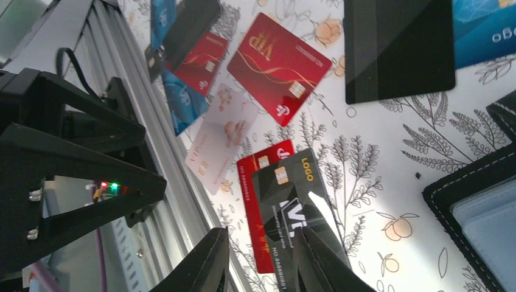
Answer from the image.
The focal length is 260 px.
Switching sharp focus from the blue card at 484,17 to the red VIP card at 278,67, should the focus distance move nearer or farther?
=> Farther
Which way would a fan aimed from the blue card at 484,17 at the pale pink card at 232,114 push the air, left or right as seen by the camera?
=> Left
If someone meant to list the blue card at 484,17 and the black Vip card at 287,182 from right to left but mistakenly went left to right, which would they name first, the black Vip card at 287,182 or the blue card at 484,17?
=> The black Vip card
